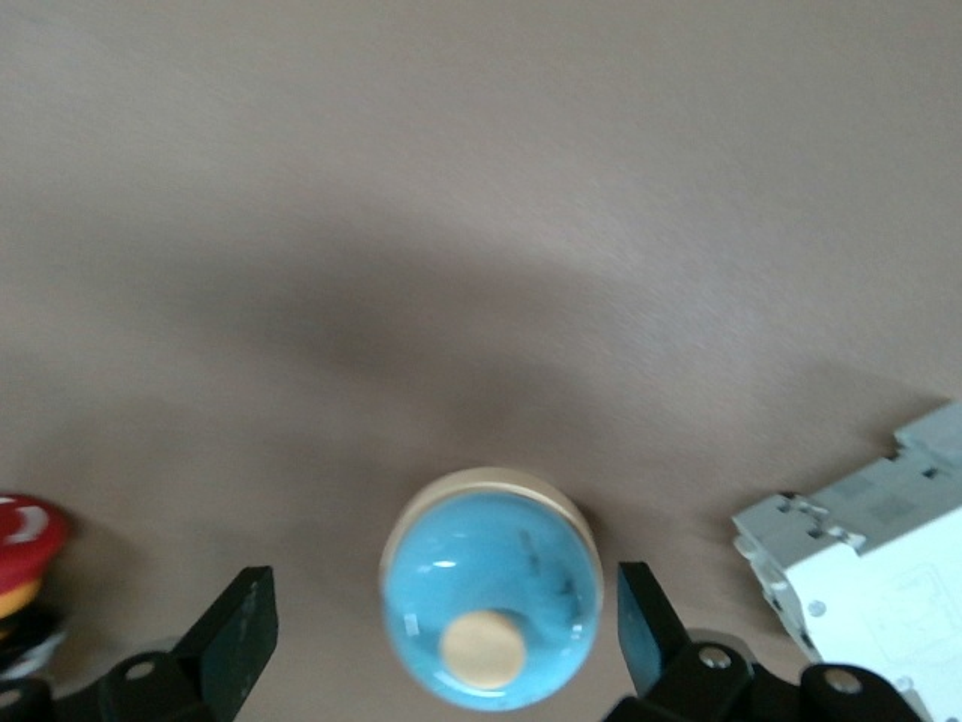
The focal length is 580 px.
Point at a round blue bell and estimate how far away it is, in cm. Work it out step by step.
Location: (489, 606)
Edges: (381, 590), (602, 590)
Apparent size = 602 − 381 = 221 px
Actual size ≈ 5.9 cm
Distance = focal length × actual size / apparent size = 580 × 5.9 / 221 = 15.5 cm
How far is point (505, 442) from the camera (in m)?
0.17
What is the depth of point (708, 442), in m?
0.17
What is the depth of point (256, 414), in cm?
17.4
